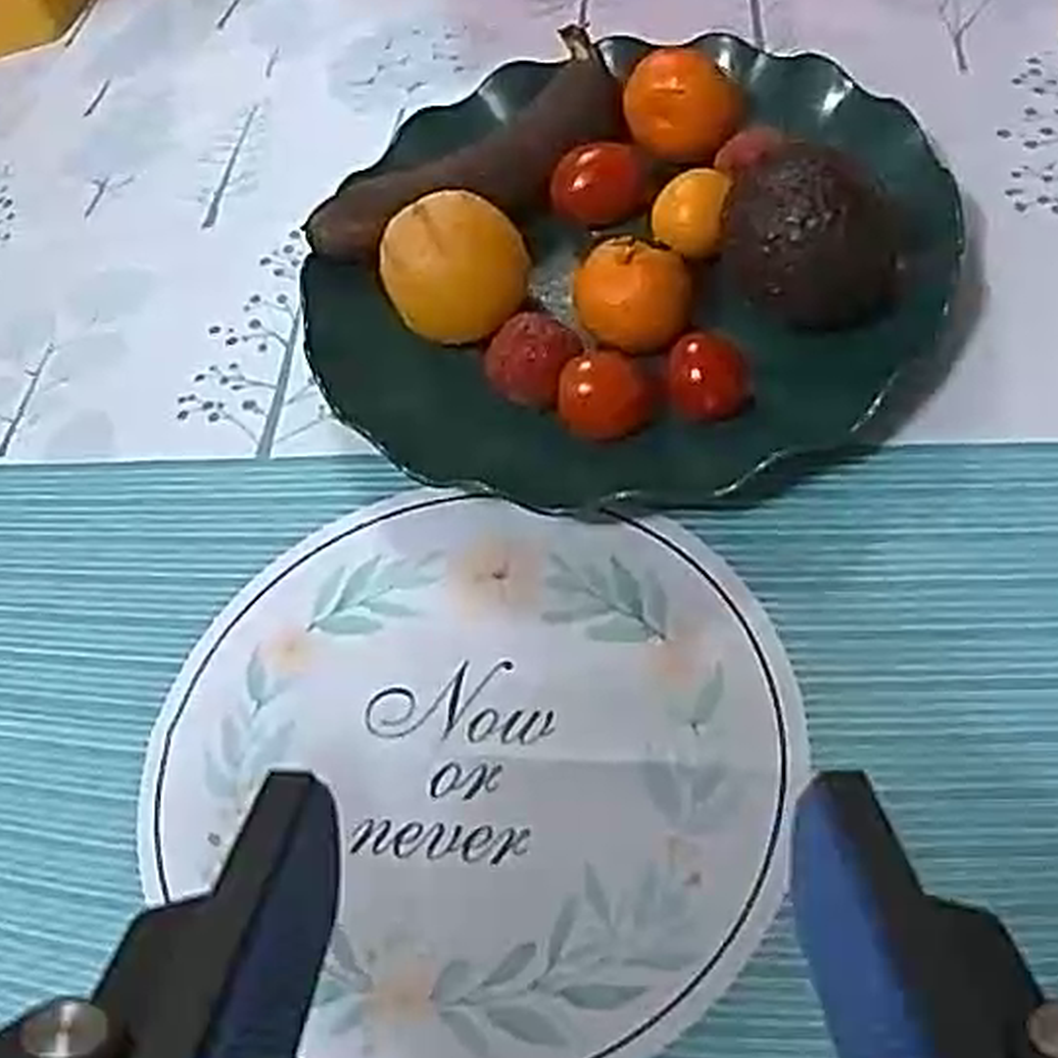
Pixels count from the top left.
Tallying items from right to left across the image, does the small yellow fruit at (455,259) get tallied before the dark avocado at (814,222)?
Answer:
No
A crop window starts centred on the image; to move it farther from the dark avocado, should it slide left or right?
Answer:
Left
